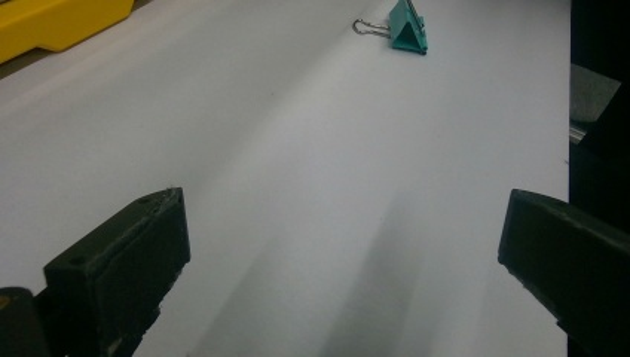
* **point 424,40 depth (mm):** 229
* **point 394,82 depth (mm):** 211
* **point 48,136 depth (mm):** 151
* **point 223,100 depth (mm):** 180
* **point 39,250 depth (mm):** 122
